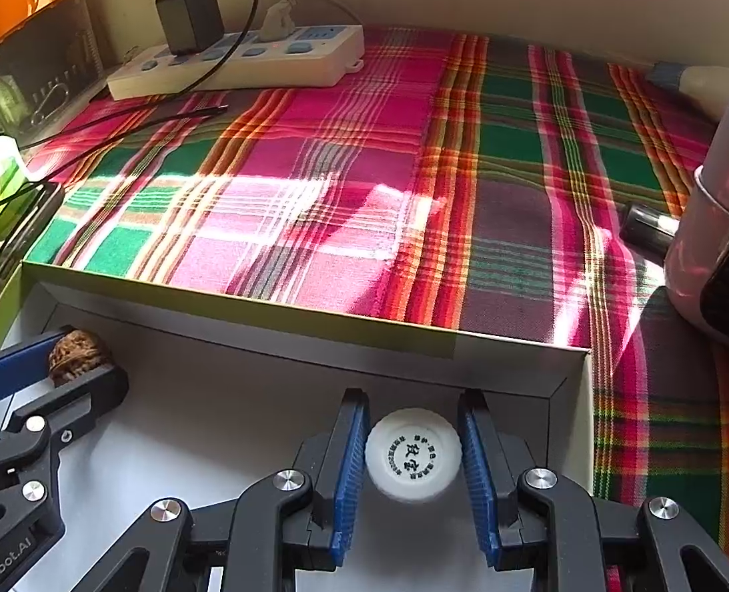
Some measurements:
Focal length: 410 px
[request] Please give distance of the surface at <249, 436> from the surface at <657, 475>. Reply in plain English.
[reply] Straight-line distance, the surface at <249, 436> to the surface at <657, 475>: 141 millimetres.
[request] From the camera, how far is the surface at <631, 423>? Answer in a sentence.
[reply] The distance from the camera to the surface at <631, 423> is 116 millimetres.
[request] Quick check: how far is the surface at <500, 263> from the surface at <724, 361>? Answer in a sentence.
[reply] The straight-line distance between the surface at <500, 263> and the surface at <724, 361> is 110 millimetres.
